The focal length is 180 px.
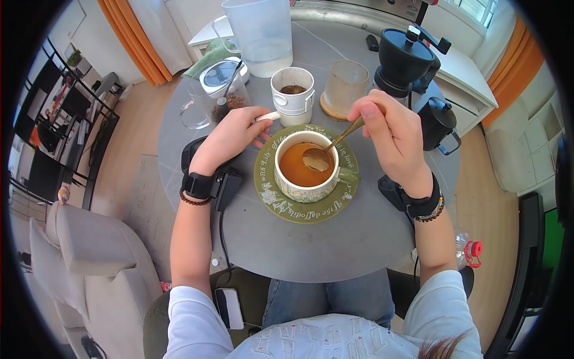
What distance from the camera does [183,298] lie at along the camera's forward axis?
0.647ft

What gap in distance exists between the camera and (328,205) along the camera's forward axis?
0.266m

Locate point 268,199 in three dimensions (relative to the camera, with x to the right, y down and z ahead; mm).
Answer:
(-31, 27, 273)

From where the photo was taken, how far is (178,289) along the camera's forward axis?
8.10 inches

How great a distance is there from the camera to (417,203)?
7.57 inches

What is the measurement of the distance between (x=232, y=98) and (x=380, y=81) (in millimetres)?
299

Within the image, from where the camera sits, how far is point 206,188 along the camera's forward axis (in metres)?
0.239

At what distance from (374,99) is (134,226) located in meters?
1.387

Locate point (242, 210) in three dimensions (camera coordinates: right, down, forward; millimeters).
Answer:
(-80, 50, 299)

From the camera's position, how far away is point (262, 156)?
0.295 metres

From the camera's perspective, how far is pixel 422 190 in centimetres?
17.0

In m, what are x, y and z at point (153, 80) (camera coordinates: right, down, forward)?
(-1.163, -0.858, 1.066)

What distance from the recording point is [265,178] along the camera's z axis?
0.285m

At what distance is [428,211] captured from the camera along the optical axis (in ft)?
0.614
